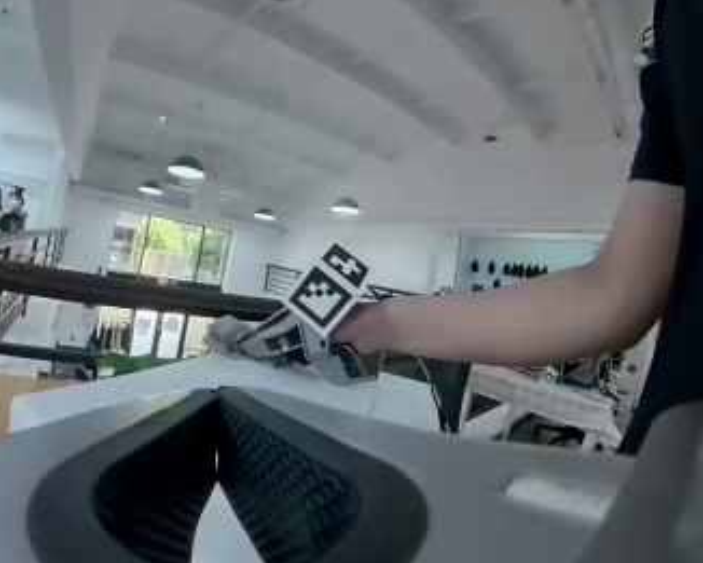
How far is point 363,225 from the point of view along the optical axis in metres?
6.413

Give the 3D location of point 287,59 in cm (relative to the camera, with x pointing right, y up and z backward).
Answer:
(-60.9, 275.4, -347.6)

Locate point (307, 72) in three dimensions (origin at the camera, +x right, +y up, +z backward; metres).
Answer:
(-0.406, 2.711, -3.761)

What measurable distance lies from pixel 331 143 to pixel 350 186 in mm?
1067

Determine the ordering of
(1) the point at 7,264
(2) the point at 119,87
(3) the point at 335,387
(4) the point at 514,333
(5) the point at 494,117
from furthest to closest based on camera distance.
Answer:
(5) the point at 494,117
(2) the point at 119,87
(1) the point at 7,264
(3) the point at 335,387
(4) the point at 514,333

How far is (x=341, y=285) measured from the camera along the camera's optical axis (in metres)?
0.358

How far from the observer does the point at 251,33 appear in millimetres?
2932

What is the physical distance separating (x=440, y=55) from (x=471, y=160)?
7.623 ft

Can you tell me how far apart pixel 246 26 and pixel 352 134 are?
294.6cm

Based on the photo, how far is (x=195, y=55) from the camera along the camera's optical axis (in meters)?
3.208

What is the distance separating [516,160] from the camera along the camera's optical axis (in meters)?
5.204

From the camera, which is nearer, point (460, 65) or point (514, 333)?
point (514, 333)

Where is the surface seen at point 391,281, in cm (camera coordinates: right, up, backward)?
(73.2, -0.4, -632.7)

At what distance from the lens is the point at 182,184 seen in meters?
5.239

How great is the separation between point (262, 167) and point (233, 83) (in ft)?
7.069

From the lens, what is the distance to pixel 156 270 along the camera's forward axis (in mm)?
5108

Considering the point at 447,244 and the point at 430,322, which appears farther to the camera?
the point at 447,244

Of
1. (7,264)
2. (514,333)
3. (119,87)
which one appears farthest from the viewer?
(119,87)

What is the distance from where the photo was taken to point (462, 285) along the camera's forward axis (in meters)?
6.465

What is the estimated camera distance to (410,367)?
4.632 feet

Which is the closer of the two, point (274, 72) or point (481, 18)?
point (481, 18)

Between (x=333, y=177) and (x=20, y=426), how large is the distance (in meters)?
6.494

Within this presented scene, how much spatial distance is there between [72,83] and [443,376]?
2829 millimetres
